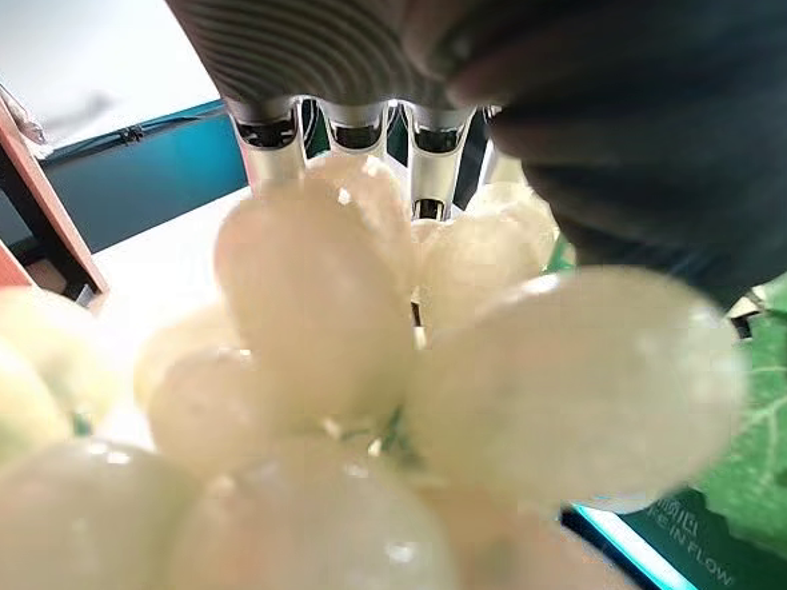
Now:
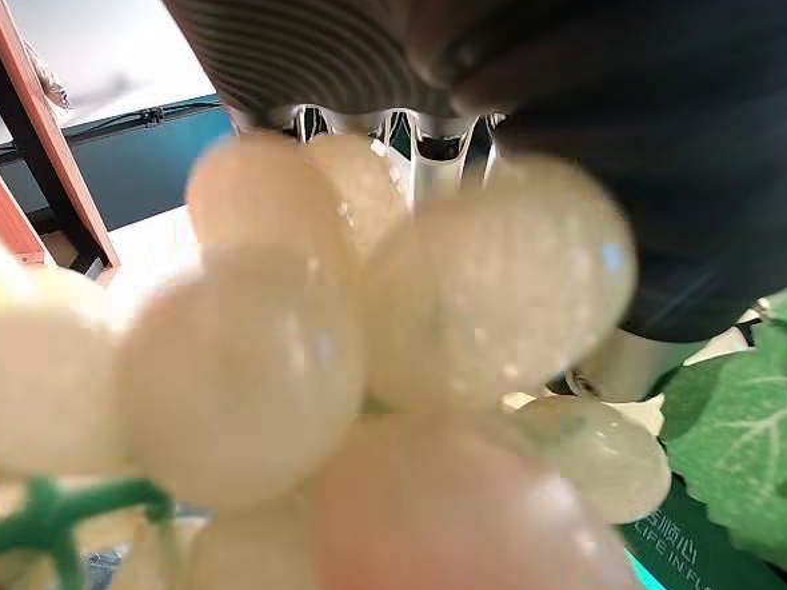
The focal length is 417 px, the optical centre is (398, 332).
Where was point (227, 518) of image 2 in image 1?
out of view
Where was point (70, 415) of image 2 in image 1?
out of view
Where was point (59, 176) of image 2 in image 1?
[40, 207]
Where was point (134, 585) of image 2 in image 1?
out of view
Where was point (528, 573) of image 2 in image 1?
out of view
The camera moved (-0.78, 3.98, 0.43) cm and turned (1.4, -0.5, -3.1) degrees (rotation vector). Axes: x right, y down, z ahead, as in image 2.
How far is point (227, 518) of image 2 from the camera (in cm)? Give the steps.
Same point in image 1: out of view, so can't triangulate
Depth by eye ≈ 5.7 cm
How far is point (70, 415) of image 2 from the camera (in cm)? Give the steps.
Same point in image 1: out of view, so can't triangulate
Depth by eye ≈ 4.9 cm
